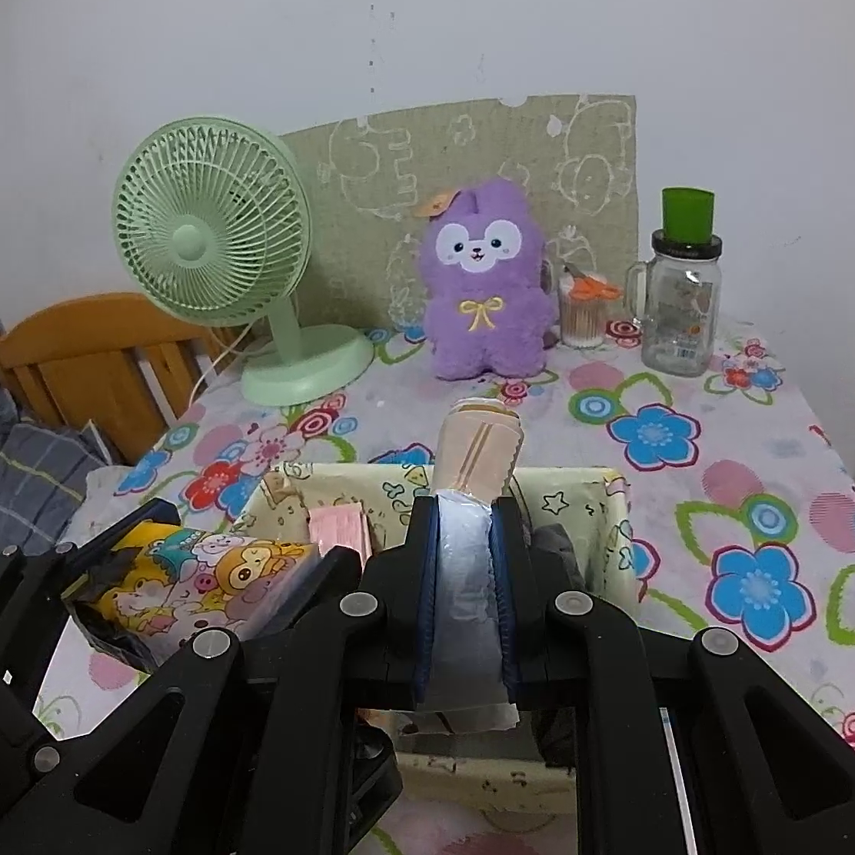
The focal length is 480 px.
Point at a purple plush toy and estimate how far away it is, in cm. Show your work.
Pixel: (489, 312)
Endpoints: (426, 284), (540, 275)
Size in pixels = sqrt((540 - 426)^2 + (284 - 275)^2) = 114 px
Real size: about 12.1 cm
Depth = focal length * real size / size in pixels = 480 * 12.1 / 114 = 50.9 cm
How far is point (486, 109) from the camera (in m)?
0.48
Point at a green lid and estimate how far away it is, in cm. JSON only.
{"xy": [686, 207], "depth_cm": 38.0}
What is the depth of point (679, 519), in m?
0.31
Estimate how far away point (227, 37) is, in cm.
43.6
